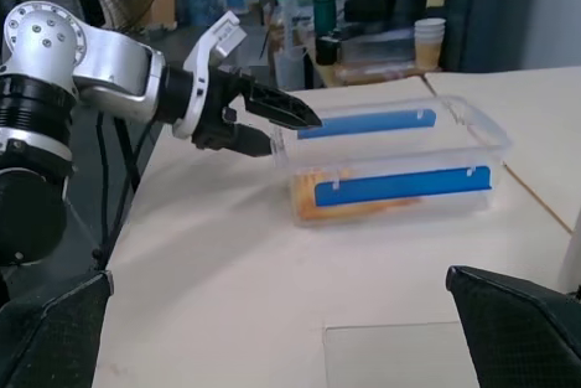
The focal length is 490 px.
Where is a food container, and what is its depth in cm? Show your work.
Pixel: (383, 164)
Edges: (282, 170), (506, 150)
Span in the image = √((506 − 282)² + (170 − 150)²) = 225 px
Physical span ≈ 18.3 cm
Depth = focal length × physical span / span in the image = 490 × 18.3 / 225 = 39.9 cm
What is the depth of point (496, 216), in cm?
42.5
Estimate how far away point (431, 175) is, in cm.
39.7
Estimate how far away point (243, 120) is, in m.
0.590
